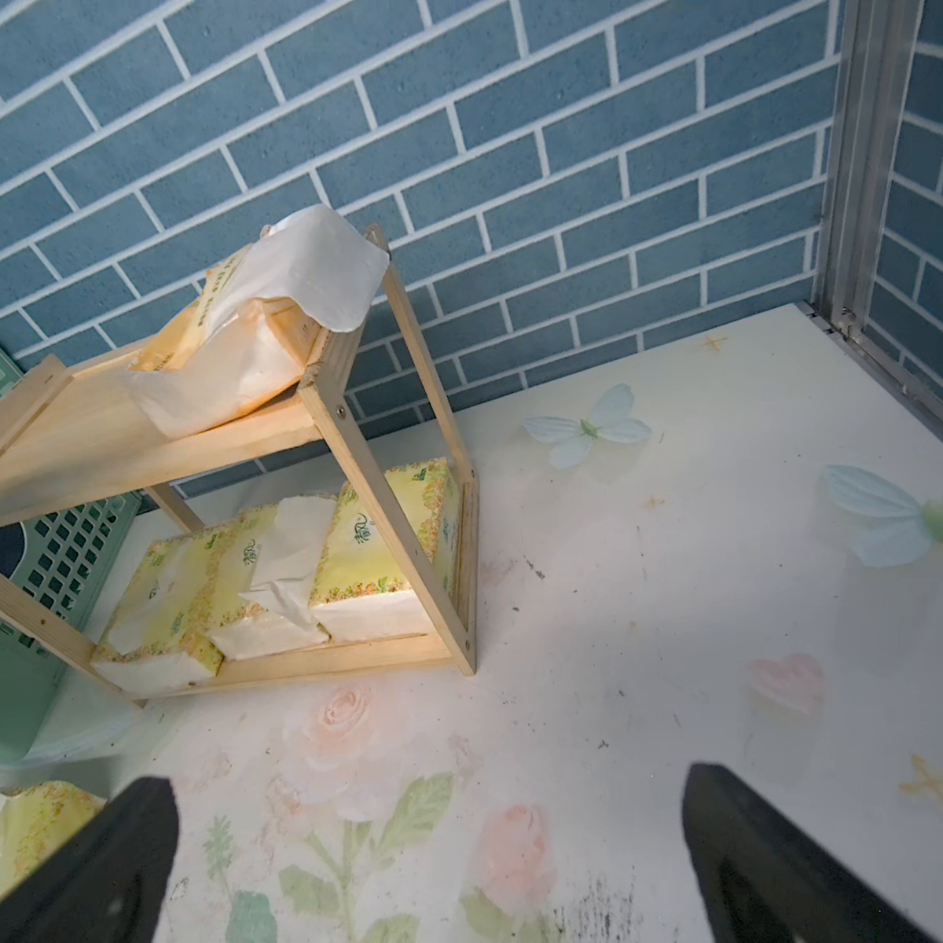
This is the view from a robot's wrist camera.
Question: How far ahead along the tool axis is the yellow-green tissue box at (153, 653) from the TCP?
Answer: 248 mm.

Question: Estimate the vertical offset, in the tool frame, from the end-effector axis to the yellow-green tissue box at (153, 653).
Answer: Down by 201 mm.

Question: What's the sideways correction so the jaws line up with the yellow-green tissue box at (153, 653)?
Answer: Left by 205 mm.

